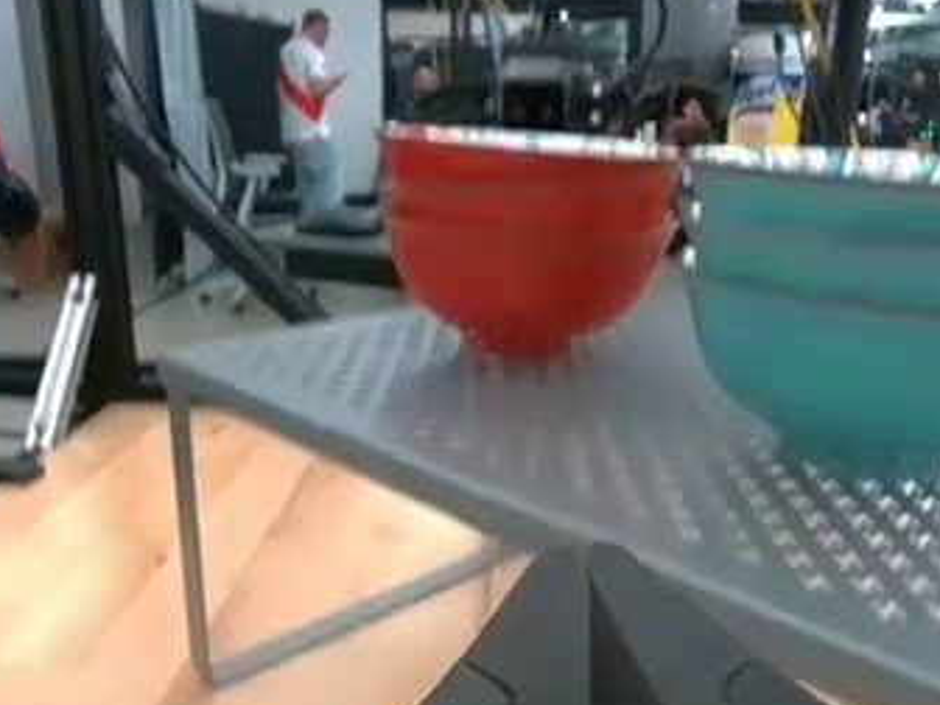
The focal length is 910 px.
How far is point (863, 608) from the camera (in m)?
0.183
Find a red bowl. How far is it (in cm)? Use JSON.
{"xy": [524, 283], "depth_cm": 31.8}
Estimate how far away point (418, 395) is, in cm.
31.0
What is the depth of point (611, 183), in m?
0.302
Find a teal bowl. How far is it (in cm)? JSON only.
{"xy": [899, 194], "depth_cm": 19.1}
